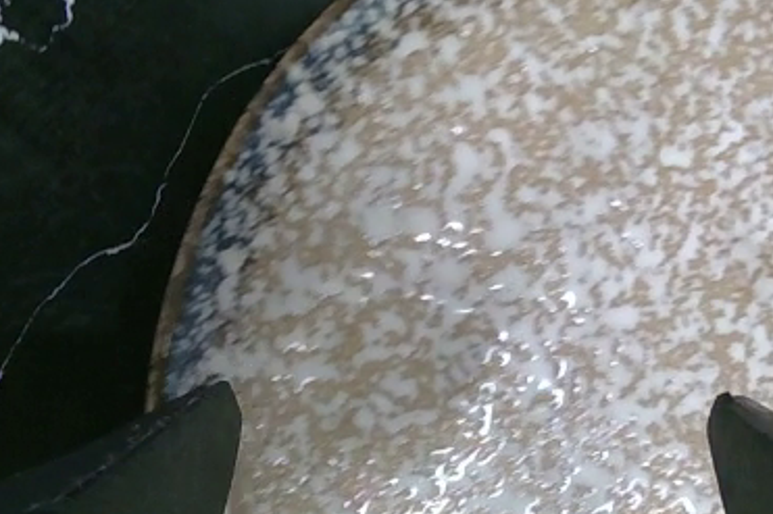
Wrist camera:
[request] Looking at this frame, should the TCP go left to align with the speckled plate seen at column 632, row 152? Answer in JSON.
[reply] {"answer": false}
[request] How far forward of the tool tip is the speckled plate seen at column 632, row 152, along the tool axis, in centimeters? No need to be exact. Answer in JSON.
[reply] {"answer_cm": 9}
